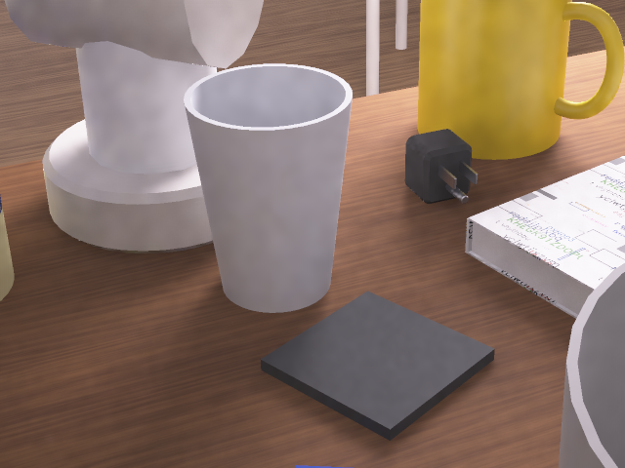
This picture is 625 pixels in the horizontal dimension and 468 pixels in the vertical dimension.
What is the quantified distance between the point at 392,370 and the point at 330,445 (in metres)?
0.050

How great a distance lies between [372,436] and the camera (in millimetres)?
466

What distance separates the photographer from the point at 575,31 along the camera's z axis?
9.579ft

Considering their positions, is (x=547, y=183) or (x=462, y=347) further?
(x=547, y=183)

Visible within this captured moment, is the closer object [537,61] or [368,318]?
[368,318]

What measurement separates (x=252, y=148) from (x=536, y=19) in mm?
228

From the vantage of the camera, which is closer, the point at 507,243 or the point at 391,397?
the point at 391,397

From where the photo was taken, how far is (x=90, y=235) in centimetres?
59.5

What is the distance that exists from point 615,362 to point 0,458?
0.243 m

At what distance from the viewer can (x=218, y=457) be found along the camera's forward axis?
45.7 centimetres

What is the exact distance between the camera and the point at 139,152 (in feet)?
1.941

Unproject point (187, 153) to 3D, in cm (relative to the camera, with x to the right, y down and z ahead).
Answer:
(-6.5, -4.2, 59.8)

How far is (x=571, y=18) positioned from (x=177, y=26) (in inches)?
9.48

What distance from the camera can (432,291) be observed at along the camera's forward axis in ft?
1.834

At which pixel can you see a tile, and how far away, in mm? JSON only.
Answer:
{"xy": [378, 363], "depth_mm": 499}

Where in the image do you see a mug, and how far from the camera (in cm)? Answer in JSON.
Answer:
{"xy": [506, 71], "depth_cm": 65.4}

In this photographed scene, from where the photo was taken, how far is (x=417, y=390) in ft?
1.581

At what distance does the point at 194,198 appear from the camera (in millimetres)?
582

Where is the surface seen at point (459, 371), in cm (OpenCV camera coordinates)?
(6.3, 5.9, 49.2)
